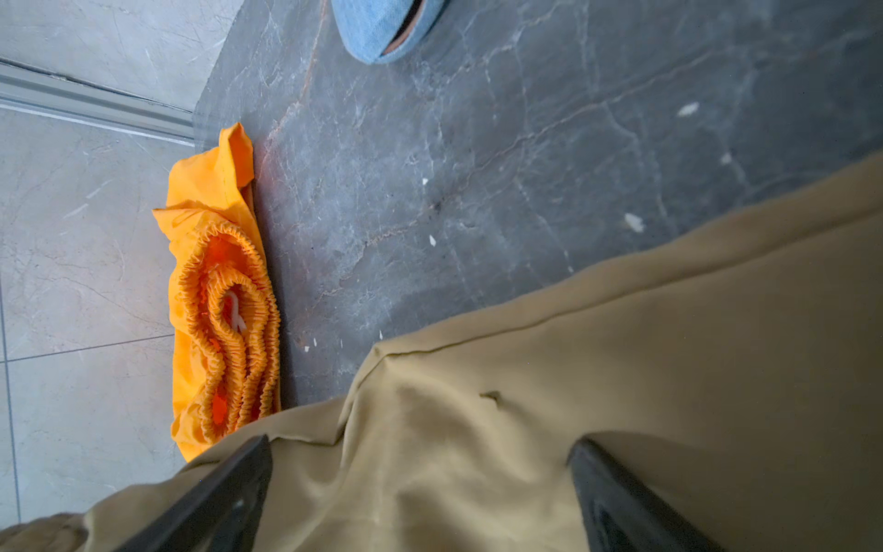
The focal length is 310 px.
1. Is 41 centimetres more than the distance from the fingertips to the orange shorts seen at x=224, y=306?
[a] No [b] Yes
b
